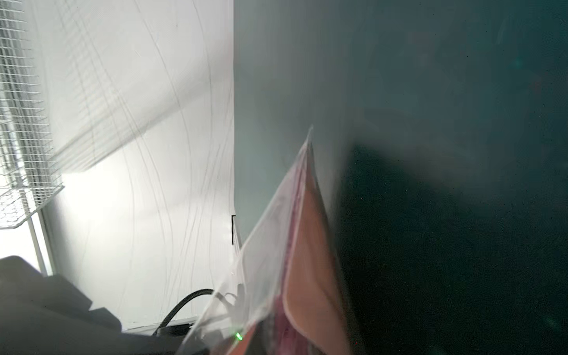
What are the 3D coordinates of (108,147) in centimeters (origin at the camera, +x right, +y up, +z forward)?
(-37.7, 5.9, 56.2)

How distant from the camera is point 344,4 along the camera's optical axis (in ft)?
0.35

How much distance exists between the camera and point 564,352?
0.145 feet

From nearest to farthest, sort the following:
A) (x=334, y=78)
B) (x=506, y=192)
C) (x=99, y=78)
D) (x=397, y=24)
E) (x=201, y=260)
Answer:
(x=506, y=192) < (x=397, y=24) < (x=334, y=78) < (x=99, y=78) < (x=201, y=260)

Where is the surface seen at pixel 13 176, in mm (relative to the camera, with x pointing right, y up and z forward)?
(-518, 2, 499)

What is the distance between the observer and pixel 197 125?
0.59 metres

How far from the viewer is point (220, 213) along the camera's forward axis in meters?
0.68

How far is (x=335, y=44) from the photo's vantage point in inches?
4.54

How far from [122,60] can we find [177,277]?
51.0cm

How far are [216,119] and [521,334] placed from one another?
1.953 feet

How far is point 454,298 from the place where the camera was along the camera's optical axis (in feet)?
0.21

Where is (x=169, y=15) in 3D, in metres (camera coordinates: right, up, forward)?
(-0.222, 0.294, 0.505)

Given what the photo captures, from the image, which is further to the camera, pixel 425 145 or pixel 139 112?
pixel 139 112

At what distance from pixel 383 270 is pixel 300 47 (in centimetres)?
12.4

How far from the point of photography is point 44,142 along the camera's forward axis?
0.52 meters

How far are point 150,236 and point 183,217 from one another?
0.09 meters

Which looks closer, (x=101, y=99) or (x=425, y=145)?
(x=425, y=145)

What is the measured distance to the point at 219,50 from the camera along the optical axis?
0.55 m

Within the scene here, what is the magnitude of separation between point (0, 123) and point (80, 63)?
0.17 m

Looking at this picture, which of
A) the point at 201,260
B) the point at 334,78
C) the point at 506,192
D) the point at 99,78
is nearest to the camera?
the point at 506,192

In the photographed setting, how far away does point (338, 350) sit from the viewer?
0.236 ft

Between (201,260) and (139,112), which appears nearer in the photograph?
(139,112)

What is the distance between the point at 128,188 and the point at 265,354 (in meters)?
0.64
